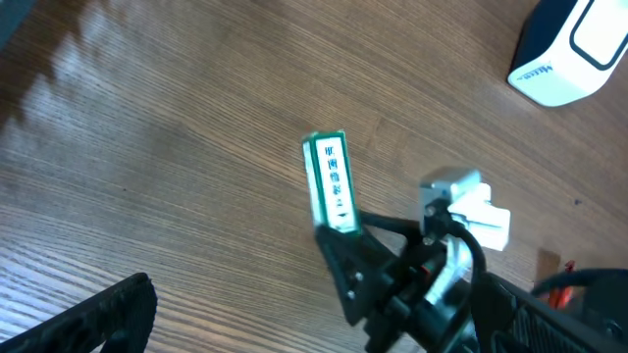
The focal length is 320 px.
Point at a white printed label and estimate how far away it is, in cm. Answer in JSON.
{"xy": [332, 163], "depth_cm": 27.3}
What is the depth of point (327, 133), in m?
0.275
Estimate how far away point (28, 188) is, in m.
0.226
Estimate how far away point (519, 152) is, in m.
0.387
